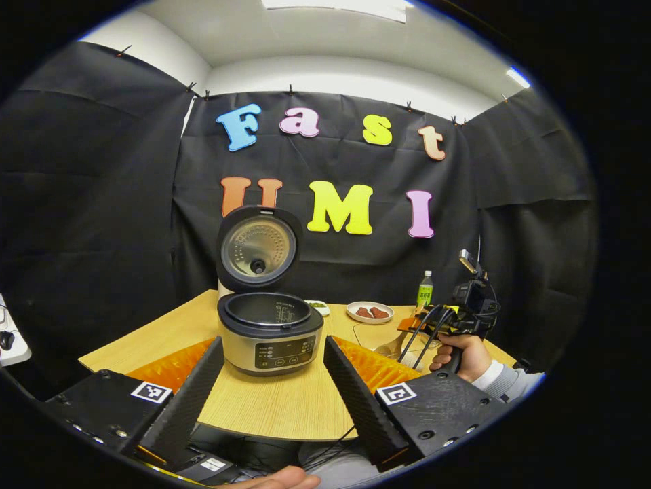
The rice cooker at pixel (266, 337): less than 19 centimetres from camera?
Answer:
No.
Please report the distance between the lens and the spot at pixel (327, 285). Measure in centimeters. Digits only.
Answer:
109.8
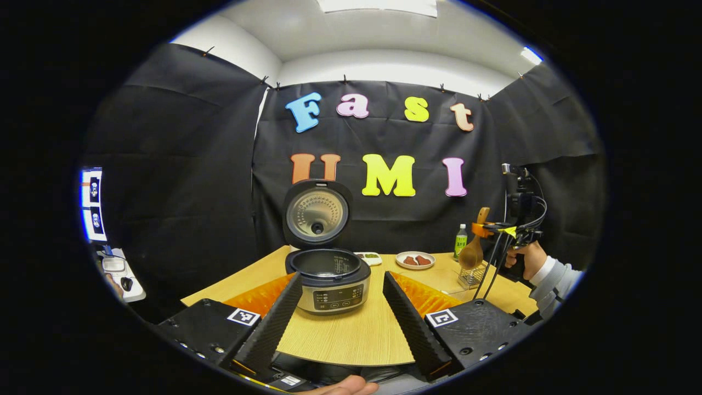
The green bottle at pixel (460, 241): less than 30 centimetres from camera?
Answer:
No.
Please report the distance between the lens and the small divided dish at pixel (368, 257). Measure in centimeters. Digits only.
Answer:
82.4
